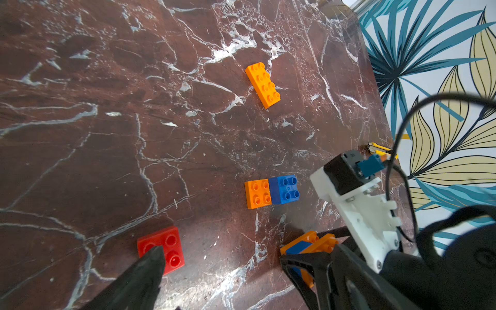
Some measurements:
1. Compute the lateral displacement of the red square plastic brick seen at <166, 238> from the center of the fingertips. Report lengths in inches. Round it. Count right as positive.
-3
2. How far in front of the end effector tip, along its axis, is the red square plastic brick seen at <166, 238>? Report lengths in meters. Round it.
0.04
